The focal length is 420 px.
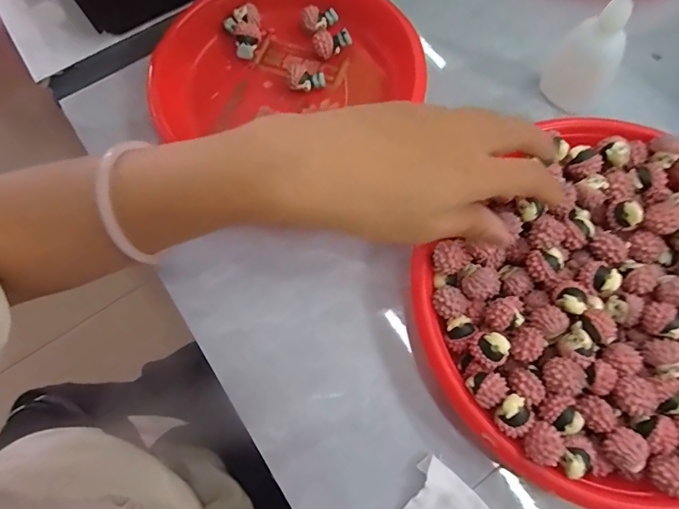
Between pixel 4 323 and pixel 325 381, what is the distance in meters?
0.17

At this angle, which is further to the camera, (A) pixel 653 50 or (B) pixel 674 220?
(A) pixel 653 50

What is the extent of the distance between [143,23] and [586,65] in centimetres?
34.9

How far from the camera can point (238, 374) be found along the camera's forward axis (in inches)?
10.39

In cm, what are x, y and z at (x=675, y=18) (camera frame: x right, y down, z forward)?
(28.2, -19.9, 34.1)

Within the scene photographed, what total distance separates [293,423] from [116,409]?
263mm

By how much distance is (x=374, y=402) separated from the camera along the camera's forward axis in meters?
0.26

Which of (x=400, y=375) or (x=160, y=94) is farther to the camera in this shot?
(x=160, y=94)

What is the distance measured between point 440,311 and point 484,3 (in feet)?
1.05

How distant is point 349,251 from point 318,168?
12.0 cm

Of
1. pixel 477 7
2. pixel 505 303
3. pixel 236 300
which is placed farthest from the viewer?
pixel 477 7

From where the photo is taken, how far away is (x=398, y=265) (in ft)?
0.92

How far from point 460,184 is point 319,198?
0.07 m

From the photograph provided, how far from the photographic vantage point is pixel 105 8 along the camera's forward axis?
1.094ft

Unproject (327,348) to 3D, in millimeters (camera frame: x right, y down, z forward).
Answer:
(-8, 60, 264)

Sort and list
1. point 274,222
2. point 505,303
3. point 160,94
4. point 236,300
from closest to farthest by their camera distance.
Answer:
1. point 274,222
2. point 505,303
3. point 236,300
4. point 160,94

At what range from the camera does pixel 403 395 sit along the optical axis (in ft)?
0.84

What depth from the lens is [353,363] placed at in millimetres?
261

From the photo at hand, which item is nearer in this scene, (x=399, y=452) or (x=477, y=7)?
(x=399, y=452)

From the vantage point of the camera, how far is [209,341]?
0.27 m

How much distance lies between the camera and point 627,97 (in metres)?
0.33

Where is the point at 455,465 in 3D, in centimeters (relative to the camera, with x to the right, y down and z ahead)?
(6.7, 12.2, 23.9)

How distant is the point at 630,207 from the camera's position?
248 mm
